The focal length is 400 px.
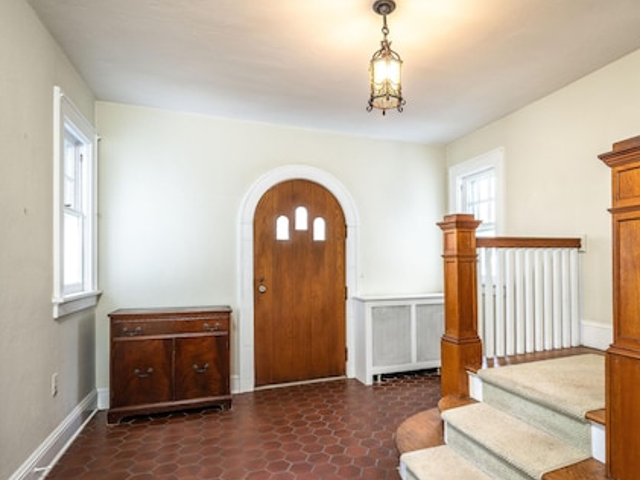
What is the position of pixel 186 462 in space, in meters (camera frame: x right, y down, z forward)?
(-0.81, 1.39, 2.51)

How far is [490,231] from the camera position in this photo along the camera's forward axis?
4086 millimetres

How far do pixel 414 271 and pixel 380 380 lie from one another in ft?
4.43

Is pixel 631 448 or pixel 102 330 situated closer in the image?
pixel 631 448

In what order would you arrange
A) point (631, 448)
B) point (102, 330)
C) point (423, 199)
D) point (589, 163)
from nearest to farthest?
point (631, 448) → point (589, 163) → point (102, 330) → point (423, 199)

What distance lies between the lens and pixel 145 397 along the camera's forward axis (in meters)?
3.27

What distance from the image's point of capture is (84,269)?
3.56 m

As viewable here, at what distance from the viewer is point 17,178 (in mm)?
2322

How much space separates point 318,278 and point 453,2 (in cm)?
279

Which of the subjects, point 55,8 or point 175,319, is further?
point 175,319

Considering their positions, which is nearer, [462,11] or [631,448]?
[631,448]

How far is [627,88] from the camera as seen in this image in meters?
2.69

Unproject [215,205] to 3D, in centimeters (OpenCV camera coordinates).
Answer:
(-98, -32, 404)

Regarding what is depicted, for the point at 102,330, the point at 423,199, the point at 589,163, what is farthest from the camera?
the point at 423,199

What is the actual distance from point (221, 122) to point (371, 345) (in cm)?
267

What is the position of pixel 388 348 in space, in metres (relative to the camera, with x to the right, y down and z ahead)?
(0.73, 1.13, 4.00)

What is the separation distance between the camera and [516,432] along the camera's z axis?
1.90 m

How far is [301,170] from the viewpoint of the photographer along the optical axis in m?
4.27

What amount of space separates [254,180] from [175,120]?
2.88 ft

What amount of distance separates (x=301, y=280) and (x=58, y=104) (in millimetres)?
2400

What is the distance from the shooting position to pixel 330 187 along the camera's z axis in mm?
4353

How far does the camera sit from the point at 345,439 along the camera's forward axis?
8.77 ft

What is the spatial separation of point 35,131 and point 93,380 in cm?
212
